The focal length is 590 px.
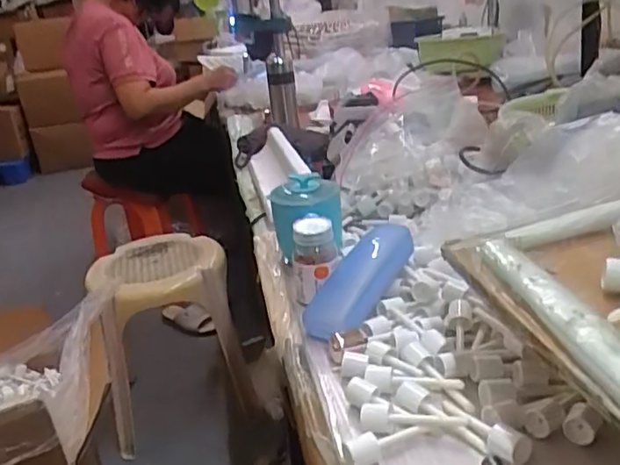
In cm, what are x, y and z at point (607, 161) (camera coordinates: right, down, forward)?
(27.3, -6.5, 54.0)

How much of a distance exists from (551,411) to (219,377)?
5.082 feet

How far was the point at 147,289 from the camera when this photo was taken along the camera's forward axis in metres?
1.341

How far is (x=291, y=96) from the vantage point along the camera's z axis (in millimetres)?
1678

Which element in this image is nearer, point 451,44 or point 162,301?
point 162,301

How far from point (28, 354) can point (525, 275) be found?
3.772 ft

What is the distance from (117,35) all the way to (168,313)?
3.188 ft

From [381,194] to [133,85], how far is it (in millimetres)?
1570

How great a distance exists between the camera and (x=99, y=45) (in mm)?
2016

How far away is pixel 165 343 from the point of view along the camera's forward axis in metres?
2.009

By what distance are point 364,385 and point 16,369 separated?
100.9 centimetres

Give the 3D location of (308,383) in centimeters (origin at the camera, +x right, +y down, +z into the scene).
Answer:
(-0.1, 12.4, 48.2)

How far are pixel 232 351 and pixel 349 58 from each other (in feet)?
3.641

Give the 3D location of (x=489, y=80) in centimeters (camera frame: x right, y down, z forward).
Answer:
(49.0, -41.6, 160.5)

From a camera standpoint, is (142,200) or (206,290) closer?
(206,290)

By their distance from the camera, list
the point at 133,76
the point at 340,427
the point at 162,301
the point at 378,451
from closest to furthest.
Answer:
the point at 378,451, the point at 340,427, the point at 162,301, the point at 133,76

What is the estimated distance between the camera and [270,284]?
2.138 feet

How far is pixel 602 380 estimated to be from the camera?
11.67 inches

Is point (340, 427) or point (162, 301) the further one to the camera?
point (162, 301)

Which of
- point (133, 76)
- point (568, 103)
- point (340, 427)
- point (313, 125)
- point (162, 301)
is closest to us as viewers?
point (340, 427)

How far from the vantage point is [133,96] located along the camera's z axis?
2027 millimetres

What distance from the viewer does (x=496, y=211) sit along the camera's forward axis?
1.925 feet

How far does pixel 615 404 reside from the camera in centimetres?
28.7
